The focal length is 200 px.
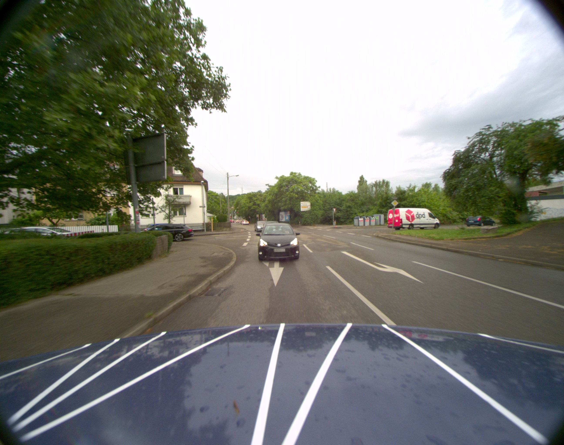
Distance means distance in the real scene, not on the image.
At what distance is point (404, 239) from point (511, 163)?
728cm

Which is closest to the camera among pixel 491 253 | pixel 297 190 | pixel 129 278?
pixel 129 278

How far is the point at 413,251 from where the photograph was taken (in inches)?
402

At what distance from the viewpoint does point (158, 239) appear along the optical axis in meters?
8.77

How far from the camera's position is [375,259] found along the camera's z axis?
850 cm

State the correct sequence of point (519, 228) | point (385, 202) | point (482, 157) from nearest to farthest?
point (519, 228)
point (482, 157)
point (385, 202)

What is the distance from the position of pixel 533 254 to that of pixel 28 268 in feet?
50.0

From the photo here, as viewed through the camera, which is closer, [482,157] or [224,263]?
[224,263]

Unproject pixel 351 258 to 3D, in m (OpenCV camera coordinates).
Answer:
(2.98, 1.49, 8.69)

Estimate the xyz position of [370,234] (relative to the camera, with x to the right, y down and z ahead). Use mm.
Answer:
(8973, 1031, 20385)

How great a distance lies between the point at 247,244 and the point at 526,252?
1390 cm

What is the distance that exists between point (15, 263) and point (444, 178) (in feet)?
71.9

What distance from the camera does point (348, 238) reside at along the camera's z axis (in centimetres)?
1676

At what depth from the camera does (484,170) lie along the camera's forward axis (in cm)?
1311

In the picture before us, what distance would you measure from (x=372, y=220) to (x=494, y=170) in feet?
67.2

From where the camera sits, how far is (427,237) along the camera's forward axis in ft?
45.2

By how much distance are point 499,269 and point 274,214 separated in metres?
53.4

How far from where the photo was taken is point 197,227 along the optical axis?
27794mm

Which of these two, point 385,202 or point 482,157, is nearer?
point 482,157

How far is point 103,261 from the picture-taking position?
4.99 meters

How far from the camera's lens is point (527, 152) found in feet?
23.1

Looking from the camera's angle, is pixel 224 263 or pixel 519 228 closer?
pixel 224 263

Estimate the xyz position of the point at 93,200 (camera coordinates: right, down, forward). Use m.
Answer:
(-8.09, -1.02, 8.43)
